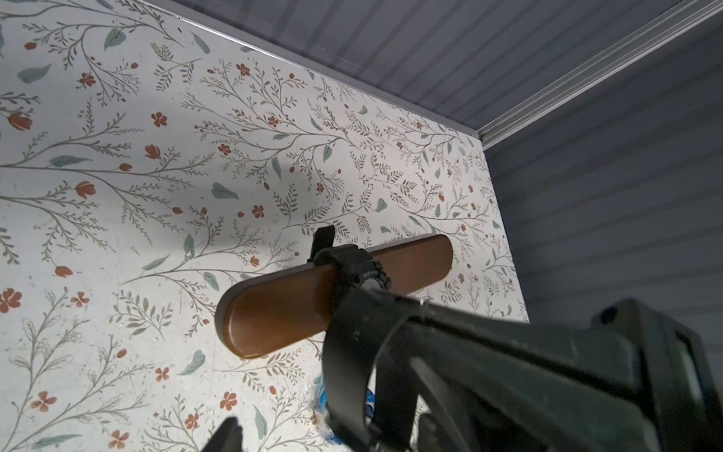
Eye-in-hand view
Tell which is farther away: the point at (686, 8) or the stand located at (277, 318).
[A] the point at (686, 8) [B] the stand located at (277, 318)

A

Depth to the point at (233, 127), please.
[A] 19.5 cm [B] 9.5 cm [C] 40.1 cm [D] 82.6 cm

C

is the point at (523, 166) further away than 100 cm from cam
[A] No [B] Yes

A

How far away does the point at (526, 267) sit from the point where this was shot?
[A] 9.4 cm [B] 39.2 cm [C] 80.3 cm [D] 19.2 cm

C

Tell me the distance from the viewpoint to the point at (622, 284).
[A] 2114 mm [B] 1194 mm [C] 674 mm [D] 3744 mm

C

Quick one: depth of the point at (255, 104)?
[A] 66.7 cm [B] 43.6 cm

B

